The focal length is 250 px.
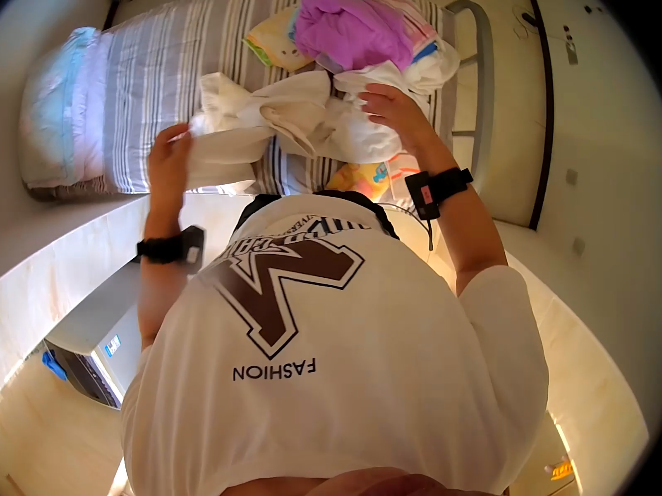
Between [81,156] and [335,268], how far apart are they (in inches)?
42.67

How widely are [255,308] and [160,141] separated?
0.861 ft

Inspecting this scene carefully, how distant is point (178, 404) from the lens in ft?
0.484

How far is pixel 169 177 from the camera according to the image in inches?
10.66

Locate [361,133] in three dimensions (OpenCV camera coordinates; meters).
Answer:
(0.092, -0.325, 0.664)

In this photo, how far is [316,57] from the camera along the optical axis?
1.886ft

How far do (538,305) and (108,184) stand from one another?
1.509m

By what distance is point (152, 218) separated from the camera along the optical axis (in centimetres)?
27.7

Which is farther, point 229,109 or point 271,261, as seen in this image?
point 229,109

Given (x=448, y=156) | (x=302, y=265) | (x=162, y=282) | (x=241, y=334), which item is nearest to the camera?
(x=241, y=334)

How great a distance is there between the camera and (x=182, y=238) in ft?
0.990

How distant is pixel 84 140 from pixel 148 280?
0.853 metres

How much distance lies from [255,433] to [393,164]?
32.18 inches

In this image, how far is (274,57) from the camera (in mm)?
585

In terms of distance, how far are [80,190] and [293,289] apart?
1.144 m

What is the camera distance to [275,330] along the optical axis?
191 millimetres

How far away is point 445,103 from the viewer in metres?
0.665

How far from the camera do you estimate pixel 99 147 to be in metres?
0.608

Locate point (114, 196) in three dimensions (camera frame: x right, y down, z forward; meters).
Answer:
(-0.883, -0.226, 0.746)

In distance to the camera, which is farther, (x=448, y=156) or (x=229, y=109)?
(x=229, y=109)

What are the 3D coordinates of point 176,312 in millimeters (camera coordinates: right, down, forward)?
(-155, 65, 216)

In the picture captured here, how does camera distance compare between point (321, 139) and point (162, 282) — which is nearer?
point (162, 282)

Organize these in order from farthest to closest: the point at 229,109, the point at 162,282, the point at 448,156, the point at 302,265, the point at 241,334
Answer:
the point at 229,109
the point at 448,156
the point at 162,282
the point at 302,265
the point at 241,334
